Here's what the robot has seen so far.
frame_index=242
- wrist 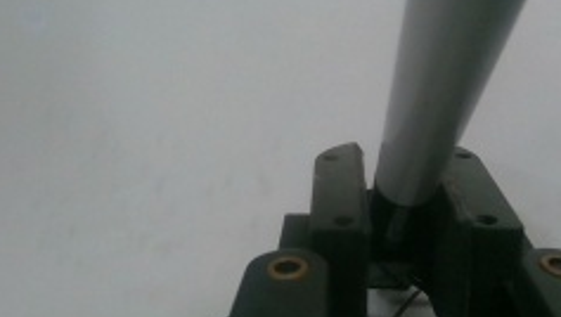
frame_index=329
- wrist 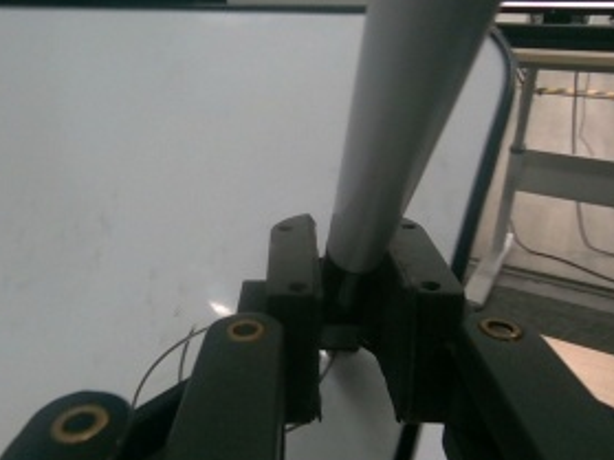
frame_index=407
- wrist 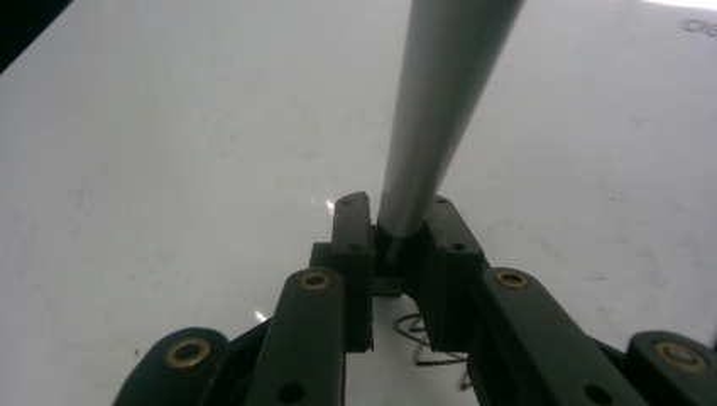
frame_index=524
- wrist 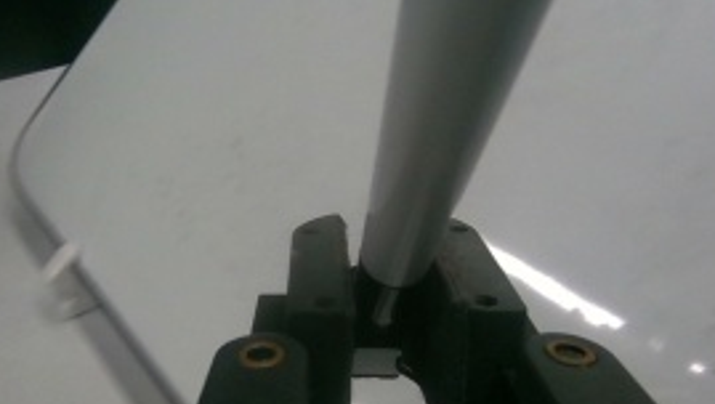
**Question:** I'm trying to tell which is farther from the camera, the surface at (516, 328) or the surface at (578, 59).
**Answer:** The surface at (578, 59).

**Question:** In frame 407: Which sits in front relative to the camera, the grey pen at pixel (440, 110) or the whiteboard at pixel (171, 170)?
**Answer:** The grey pen.

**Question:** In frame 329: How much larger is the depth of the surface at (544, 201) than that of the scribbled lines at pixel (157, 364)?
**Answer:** Roughly 1895 mm.

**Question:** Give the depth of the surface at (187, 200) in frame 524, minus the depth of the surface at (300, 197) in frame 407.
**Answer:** 103 mm.

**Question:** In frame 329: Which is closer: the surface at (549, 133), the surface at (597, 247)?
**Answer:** The surface at (597, 247).

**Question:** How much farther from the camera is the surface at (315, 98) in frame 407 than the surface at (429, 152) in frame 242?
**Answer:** 87 mm.

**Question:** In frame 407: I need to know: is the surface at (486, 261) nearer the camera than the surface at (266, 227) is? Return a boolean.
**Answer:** True

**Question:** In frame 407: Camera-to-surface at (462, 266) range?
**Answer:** Roughly 73 mm.

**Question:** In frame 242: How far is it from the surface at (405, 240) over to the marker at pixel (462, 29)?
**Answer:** Roughly 49 mm.

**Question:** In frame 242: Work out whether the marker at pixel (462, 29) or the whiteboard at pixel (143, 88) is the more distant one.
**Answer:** The whiteboard.

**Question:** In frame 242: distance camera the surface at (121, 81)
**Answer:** Roughly 198 mm.

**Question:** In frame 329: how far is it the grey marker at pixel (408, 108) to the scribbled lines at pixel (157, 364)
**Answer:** Roughly 107 mm.

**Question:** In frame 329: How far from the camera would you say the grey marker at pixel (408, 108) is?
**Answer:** Roughly 53 mm.

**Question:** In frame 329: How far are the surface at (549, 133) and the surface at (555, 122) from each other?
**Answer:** Roughly 134 mm.

